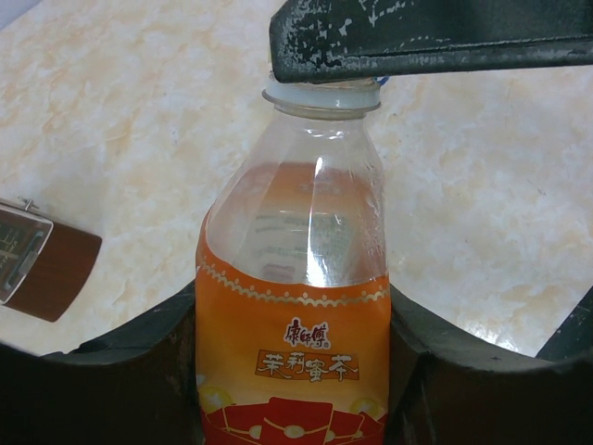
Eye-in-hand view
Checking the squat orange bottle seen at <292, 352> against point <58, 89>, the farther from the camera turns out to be point <58, 89>.
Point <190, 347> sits 7 centimeters from the camera.
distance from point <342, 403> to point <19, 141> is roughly 51 centimeters
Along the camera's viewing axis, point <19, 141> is 45 centimeters out.
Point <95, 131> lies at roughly 45 centimeters from the camera.
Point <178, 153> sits 43 centimeters from the camera.
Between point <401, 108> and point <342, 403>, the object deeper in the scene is point <401, 108>.
